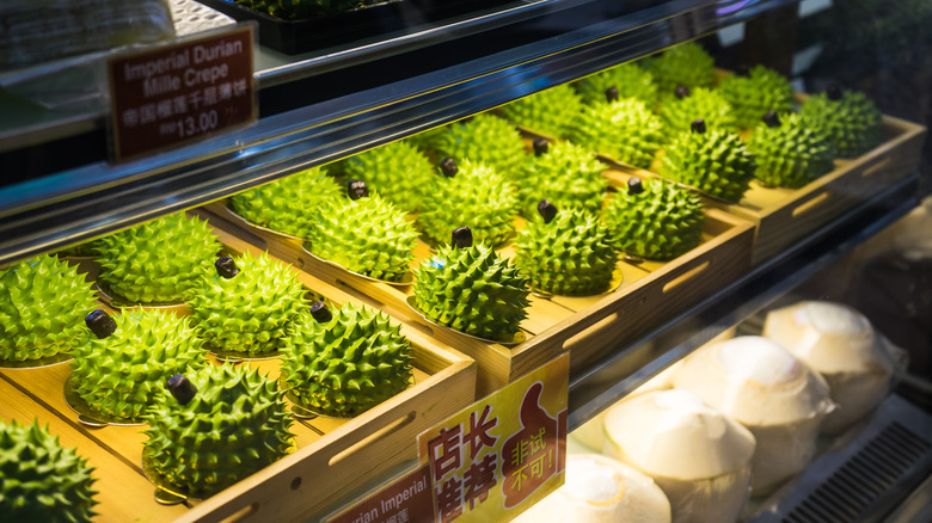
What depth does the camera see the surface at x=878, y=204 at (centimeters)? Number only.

118.3

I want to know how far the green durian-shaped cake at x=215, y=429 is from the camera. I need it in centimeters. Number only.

73.6

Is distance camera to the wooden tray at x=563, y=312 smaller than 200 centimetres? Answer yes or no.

Yes

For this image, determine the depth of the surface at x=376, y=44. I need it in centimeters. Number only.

69.3

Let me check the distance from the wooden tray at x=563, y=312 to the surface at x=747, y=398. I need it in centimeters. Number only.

22.0

